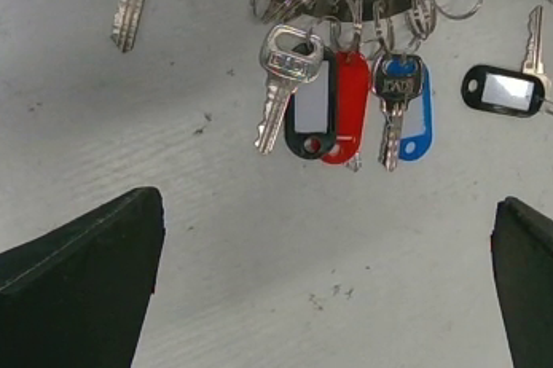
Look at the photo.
Tool tip moves 2 inches along its heading. Still short of the blue key near (416, 112) afterwards? Yes or no?
Yes.

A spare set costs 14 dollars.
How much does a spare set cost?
14 dollars

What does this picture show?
It shows a gripper's view of tagged keys lying on a light gray surface.

Euclidean distance, fingertips → the red key near (346, 104)?
approx 4.8 inches

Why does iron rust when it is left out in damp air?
Iron reacts with oxygen and water to form iron oxides, which we call rust.

How far are you from the black-tagged key near (501, 86)? Measure from the fingertips.
About 7.0 inches.

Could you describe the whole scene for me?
Several metal keys, some with colored plastic tags, are gathered near the top of a pale, scuffed surface. Two dark gripper fingers reach in from the lower left and lower right, with empty space between them.

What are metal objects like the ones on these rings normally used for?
They are normally used to open and close locks.

